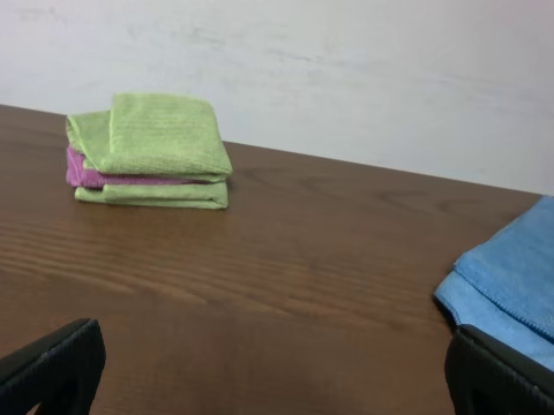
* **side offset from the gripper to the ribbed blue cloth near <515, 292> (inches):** 9.5 right
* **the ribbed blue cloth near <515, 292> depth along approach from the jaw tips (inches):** 8.9
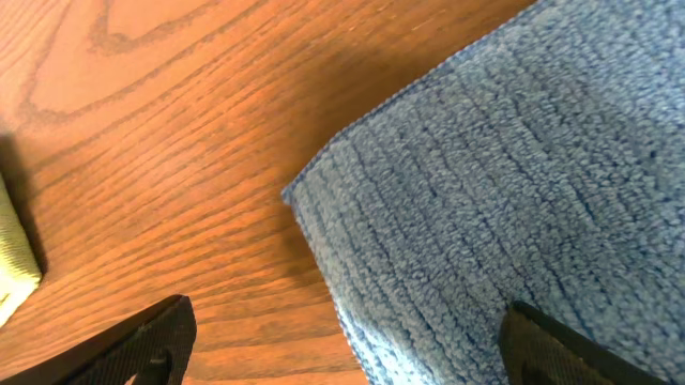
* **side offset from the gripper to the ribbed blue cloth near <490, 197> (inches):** 1.6 right
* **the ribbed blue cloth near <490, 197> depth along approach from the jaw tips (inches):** 0.6
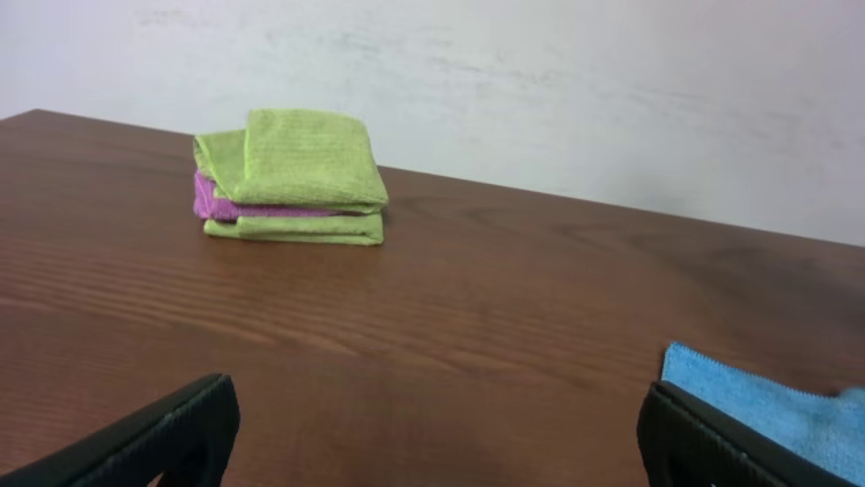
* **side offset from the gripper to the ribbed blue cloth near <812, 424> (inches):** 11.4 right
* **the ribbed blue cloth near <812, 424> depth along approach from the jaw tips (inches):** 6.7
